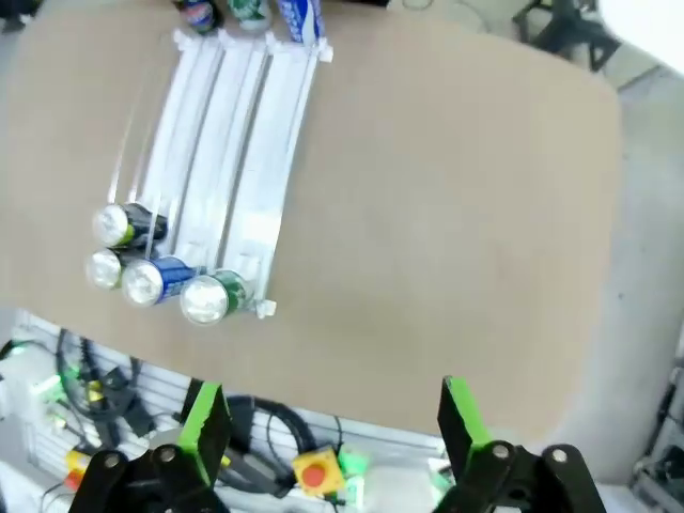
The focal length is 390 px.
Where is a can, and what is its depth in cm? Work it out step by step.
Location: (210, 298)
Edges: (205, 275), (224, 315)
Span in pixels = sqrt((224 - 205)^2 + (315 - 275)^2) = 44 px
Actual span: about 4.5 cm
Distance from the camera = focal length * actual span / span in pixels = 390 * 4.5 / 44 = 39.9 cm
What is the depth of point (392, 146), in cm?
49.9
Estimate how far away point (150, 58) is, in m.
0.508
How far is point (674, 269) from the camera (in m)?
1.353
